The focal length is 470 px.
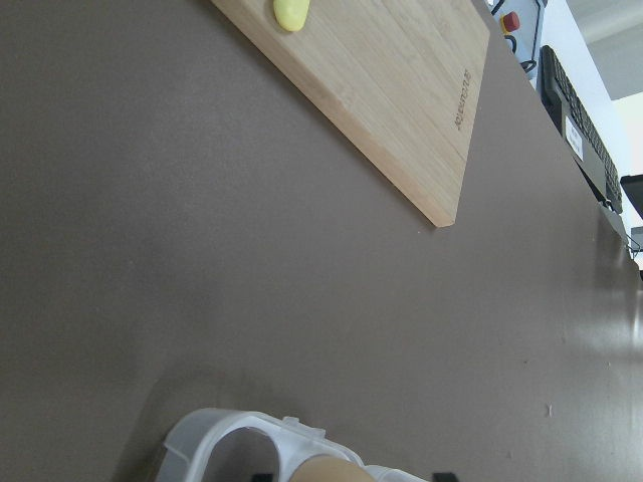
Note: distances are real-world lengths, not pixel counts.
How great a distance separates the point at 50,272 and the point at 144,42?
117mm

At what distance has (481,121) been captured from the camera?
0.477 metres

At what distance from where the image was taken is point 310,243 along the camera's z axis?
11.12 inches

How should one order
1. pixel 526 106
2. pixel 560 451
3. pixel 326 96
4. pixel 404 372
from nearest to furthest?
1. pixel 326 96
2. pixel 404 372
3. pixel 560 451
4. pixel 526 106

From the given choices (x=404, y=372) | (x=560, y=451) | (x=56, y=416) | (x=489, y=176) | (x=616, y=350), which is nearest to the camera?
(x=56, y=416)

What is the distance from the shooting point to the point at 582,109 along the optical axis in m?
1.023

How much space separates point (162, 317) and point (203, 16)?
6.31 inches

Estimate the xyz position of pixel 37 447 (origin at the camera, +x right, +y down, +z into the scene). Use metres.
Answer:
(-0.104, 0.074, 0.170)

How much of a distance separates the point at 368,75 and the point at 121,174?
0.607ft

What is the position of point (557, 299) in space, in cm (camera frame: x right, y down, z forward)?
(28.1, 6.7, 55.9)

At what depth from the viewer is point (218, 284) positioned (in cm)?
23.3

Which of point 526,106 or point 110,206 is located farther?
point 526,106

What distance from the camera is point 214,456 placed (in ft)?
0.714

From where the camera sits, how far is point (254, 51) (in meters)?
0.272

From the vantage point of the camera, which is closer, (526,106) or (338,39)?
(338,39)

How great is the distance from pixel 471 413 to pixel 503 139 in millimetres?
293

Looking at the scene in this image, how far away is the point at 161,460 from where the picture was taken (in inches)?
7.89

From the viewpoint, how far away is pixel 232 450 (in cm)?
22.5

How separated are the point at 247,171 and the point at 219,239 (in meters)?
0.043

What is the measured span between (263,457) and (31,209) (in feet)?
0.516

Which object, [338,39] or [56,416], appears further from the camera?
[338,39]

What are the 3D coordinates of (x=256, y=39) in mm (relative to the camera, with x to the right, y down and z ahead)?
(-37, -116, 266)

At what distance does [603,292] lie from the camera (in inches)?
27.39
